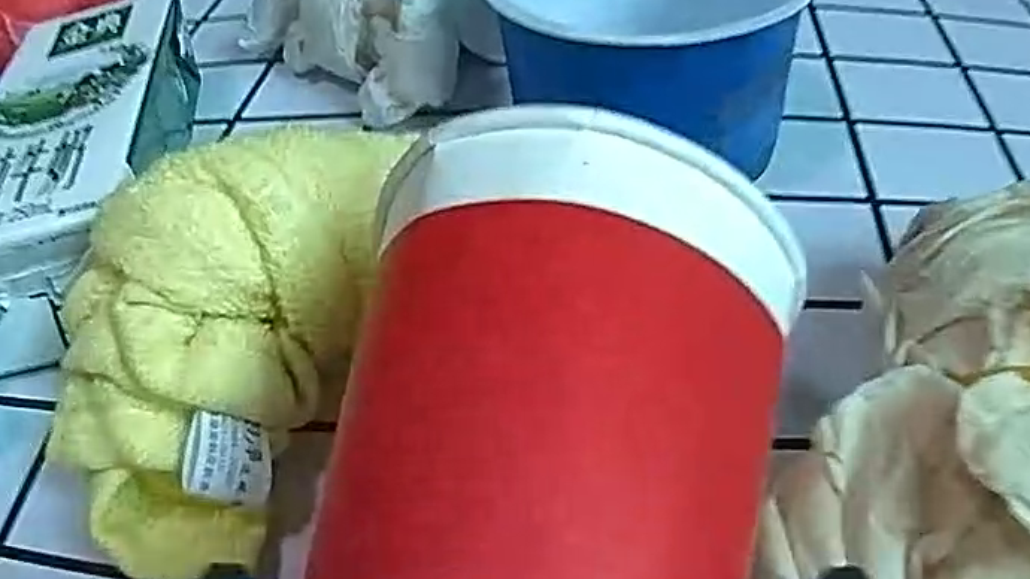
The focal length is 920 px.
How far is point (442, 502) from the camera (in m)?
0.099
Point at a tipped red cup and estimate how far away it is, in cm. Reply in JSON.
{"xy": [559, 445], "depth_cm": 10.2}
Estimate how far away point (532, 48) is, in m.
0.194
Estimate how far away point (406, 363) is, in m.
0.112
